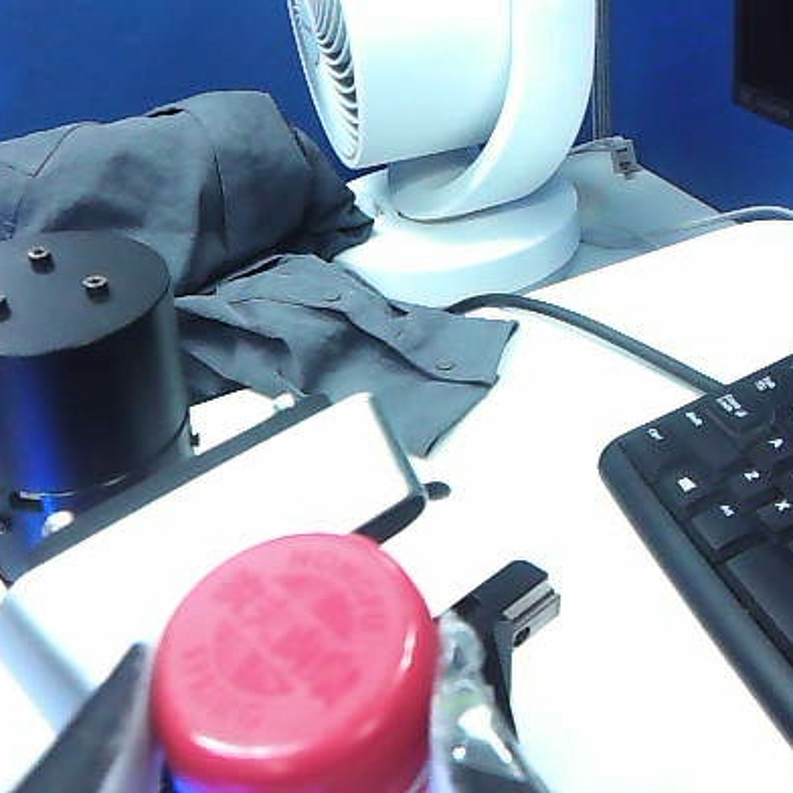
- Compute the distance along the gripper's forward axis from the finger tips to the crumpled grey cloth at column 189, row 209. Tell me briefly.
- About 40.4 centimetres.
- lateral offset of the white fan from the gripper fingers? Tell me briefly.
- 2.7 centimetres right to line up with the white fan.
- Tell me whether the jaws would still fall short of the white fan once pushed 27 centimetres along their axis.
- Yep
- How far should you strafe to line up with the red cap? Tell me briefly.
- Close to 0.1 centimetres right.
- what depth is the red cap at
Tell me briefly.
- Close to 9.0 centimetres.
